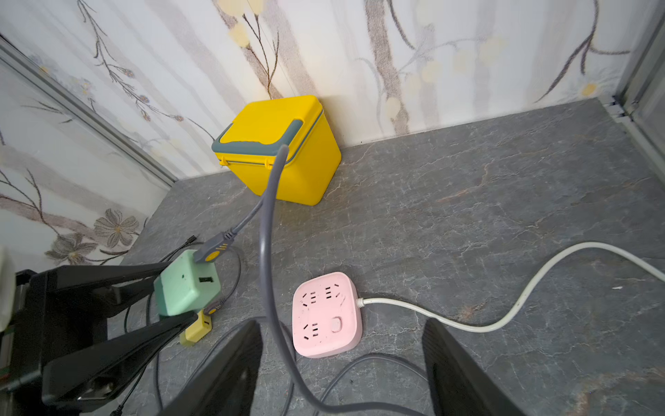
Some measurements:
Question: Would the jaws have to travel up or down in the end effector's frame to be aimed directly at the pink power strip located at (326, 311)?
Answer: In the end effector's frame, the vertical direction toward the pink power strip located at (326, 311) is down.

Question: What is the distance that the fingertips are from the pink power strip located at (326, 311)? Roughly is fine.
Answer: The Euclidean distance from the gripper fingertips to the pink power strip located at (326, 311) is 25 cm.

